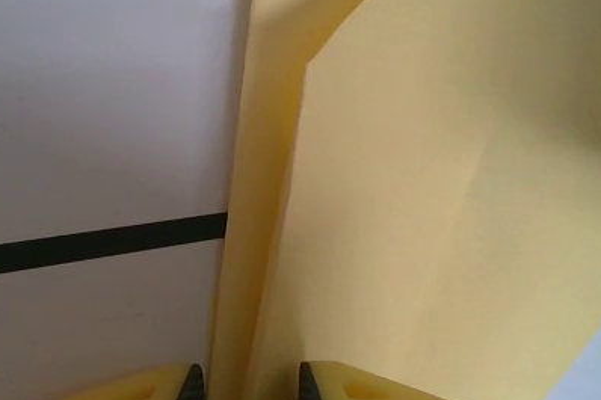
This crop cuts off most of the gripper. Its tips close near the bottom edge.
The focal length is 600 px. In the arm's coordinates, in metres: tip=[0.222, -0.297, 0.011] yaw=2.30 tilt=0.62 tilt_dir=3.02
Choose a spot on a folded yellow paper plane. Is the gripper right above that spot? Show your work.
Folded yellow paper plane: pixel (441, 183)
Going straight down, the gripper lands at: (246, 383)
Offset right in the image ≈ 0.039 m
Offset up in the image ≈ 0.031 m
Image right, in the arm's axes = (cos(yaw), sin(yaw)) = (cos(2.30), sin(2.30)) = (-0.666, 0.746)
Image up, in the arm's axes = (-sin(yaw), cos(yaw)) = (-0.746, -0.666)
Move = offset right × image right + offset up × image up = 0.039 × (-0.666, 0.746) + 0.031 × (-0.746, -0.666) = (-0.049, 0.008) m
Target = tip + move = (0.222, -0.297) + (-0.049, 0.008) = (0.173, -0.289) m
Length of the move = √((-0.049)² + 0.008²) = 0.050 m
Lined up (within 0.02 m)? 0.050 ≥ 0.02, so no
